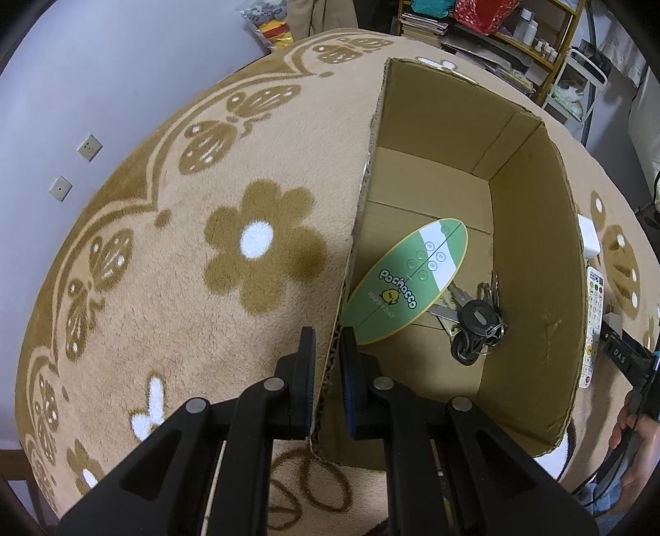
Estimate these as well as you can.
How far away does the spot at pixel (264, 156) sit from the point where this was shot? 24.7 centimetres
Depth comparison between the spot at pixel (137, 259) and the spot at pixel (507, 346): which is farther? the spot at pixel (137, 259)
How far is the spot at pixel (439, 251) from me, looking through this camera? 19.7 centimetres
